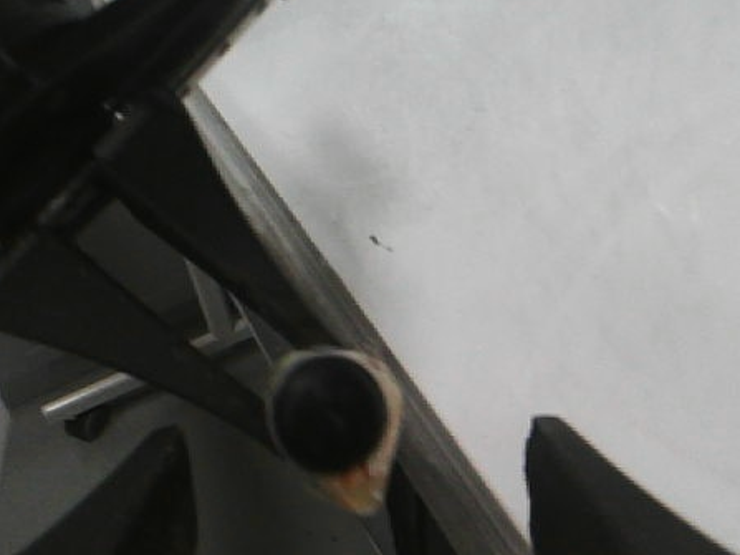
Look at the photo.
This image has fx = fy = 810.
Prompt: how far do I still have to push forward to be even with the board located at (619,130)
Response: 14.7cm

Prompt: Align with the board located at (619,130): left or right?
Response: Right

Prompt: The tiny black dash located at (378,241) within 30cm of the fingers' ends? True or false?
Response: True

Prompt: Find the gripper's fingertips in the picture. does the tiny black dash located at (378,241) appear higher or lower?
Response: Higher

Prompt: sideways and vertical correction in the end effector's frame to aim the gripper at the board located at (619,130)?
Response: 8.0cm right, 2.1cm up

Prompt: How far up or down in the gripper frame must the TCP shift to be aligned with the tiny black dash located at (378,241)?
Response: 2.8cm down

